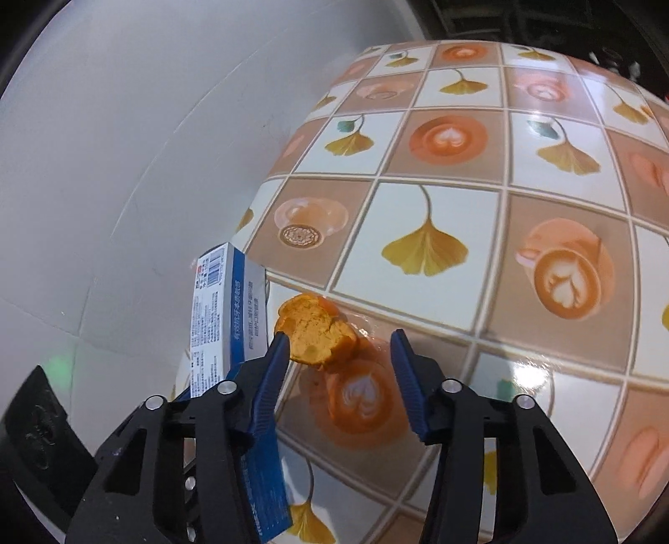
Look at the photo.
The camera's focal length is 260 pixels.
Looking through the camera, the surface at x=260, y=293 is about 0.19 metres away.
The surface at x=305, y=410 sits 0.14 metres from the camera.
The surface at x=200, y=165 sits 0.24 metres from the camera.
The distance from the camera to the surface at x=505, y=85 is 0.16 metres.
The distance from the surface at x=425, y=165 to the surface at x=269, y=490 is 0.25 metres.
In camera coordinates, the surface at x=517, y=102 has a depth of 0.15 metres.
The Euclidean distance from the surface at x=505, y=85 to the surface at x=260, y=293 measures 0.30 metres.
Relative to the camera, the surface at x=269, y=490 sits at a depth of 0.12 metres.
